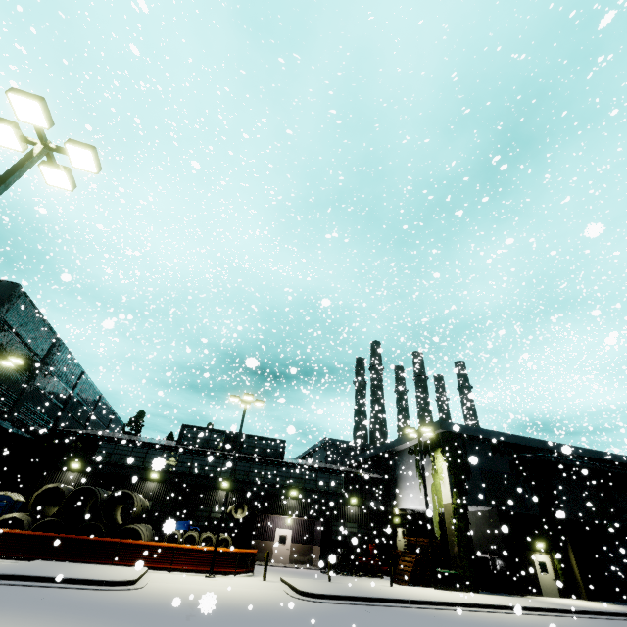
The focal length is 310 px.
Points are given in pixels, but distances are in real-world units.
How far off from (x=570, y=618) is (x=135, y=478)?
74.8 ft

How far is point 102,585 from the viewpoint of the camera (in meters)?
12.6

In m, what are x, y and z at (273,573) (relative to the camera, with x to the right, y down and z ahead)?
(-2.68, 17.59, 21.20)

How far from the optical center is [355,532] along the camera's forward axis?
28.7 m

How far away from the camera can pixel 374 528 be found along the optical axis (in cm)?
2916

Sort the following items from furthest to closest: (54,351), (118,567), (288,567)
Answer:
(54,351) → (288,567) → (118,567)

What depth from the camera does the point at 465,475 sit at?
2481 cm

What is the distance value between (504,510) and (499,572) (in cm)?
413

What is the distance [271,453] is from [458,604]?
68.2 ft

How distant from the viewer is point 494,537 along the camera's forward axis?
23.3m

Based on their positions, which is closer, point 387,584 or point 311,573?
point 387,584

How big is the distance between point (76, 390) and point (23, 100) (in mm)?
35764

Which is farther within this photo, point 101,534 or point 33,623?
point 101,534

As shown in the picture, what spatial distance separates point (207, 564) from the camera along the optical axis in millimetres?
17828

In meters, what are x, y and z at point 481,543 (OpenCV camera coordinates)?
(13.31, 18.21, 24.84)

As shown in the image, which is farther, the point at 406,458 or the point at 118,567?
the point at 406,458

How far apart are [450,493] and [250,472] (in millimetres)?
16917

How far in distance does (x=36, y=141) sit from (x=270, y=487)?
2896 cm

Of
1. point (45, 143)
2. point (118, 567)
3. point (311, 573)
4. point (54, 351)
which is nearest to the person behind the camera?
point (45, 143)

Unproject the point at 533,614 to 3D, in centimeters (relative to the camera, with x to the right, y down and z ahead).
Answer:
(1137, 1557, 1620)

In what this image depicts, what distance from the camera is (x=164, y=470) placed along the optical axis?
88.0ft

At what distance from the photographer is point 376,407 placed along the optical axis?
107 feet

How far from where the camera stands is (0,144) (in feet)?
26.4
